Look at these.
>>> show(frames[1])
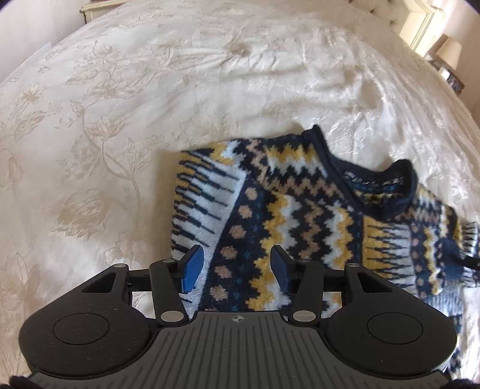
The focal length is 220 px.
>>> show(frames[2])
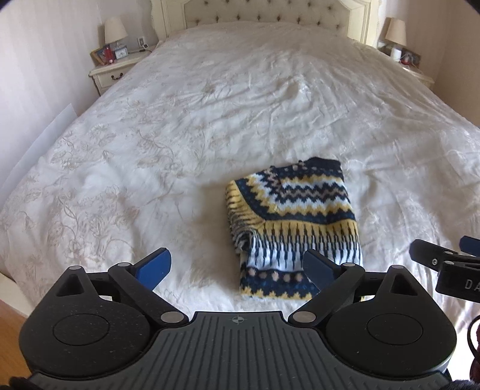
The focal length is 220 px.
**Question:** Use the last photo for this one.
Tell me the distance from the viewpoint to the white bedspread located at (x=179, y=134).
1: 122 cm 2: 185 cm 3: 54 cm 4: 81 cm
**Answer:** 3

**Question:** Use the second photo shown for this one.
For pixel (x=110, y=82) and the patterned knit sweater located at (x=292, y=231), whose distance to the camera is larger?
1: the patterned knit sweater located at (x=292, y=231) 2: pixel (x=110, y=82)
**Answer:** 2

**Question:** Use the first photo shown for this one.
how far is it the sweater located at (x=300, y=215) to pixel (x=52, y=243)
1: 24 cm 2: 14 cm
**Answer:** 1

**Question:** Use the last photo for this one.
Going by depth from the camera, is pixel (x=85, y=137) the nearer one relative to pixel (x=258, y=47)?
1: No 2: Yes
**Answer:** 2

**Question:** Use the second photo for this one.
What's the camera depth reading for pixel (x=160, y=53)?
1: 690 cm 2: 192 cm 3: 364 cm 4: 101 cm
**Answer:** 4

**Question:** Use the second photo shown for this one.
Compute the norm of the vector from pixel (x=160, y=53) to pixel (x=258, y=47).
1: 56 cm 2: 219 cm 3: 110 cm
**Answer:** 1

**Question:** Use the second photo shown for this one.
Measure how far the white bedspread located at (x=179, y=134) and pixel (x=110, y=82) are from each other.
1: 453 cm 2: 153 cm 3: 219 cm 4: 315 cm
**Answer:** 2

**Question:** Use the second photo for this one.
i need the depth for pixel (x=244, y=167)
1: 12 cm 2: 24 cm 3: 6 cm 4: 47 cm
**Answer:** 4

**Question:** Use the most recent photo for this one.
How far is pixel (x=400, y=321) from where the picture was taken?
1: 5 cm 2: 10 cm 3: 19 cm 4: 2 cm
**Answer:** 1

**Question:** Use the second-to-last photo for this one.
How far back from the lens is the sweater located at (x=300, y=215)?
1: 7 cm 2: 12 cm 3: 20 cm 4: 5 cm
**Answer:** 3

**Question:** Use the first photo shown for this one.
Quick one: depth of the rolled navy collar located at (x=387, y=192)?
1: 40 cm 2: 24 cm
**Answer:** 2

